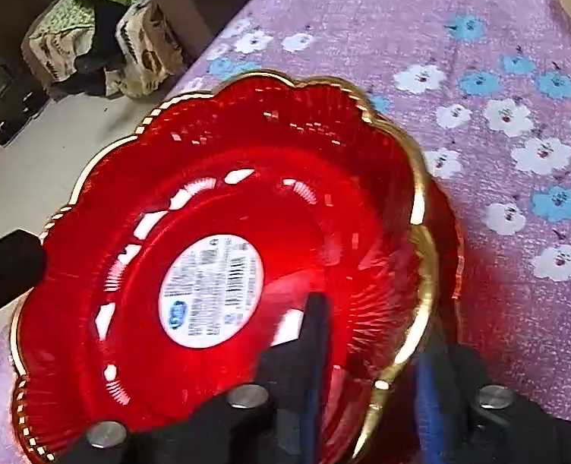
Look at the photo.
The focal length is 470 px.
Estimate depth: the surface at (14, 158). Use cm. 230.1
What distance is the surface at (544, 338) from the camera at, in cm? 14.7
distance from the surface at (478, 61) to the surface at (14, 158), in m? 2.667
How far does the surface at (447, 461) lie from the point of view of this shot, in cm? 6.7
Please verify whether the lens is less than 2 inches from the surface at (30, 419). Nope.
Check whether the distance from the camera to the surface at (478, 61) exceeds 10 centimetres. Yep.
